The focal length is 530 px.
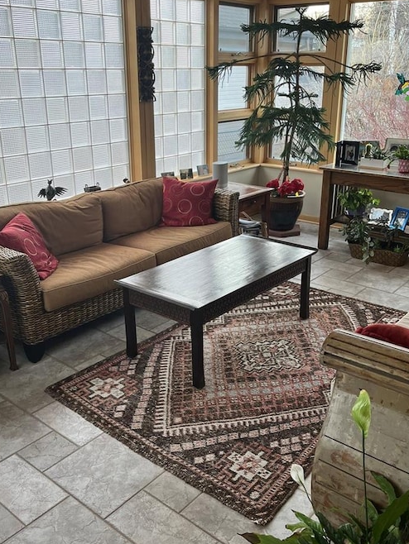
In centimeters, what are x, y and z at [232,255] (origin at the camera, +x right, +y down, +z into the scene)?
(18, -11, 351)

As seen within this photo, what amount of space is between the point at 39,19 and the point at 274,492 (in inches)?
141

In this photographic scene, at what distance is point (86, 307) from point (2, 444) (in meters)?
1.05

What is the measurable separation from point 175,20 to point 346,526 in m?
4.65

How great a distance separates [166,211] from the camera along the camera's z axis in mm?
4381

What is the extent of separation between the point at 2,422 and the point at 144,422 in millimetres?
689

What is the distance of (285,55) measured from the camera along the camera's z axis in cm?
568

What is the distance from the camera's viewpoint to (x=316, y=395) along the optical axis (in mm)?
2812

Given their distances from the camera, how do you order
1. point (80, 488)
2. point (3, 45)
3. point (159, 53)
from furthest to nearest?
point (159, 53) > point (3, 45) > point (80, 488)

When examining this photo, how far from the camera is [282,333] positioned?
11.3 ft

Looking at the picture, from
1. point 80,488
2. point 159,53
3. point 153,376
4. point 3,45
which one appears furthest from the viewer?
point 159,53

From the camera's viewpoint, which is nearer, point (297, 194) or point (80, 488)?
point (80, 488)

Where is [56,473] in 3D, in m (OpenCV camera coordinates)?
(-0.62, 0.85, 2.30)

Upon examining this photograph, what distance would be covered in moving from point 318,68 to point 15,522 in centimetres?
512

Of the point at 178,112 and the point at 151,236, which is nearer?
the point at 151,236

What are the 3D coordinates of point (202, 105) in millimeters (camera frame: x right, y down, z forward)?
(-21, -1734, 5491)

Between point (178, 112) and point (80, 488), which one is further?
point (178, 112)

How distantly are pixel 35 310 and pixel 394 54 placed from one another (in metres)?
4.17

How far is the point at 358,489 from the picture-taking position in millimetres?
1638

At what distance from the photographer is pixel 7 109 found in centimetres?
385

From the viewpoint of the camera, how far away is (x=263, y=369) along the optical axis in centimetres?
305

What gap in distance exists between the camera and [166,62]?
195 inches

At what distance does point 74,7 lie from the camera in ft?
13.5
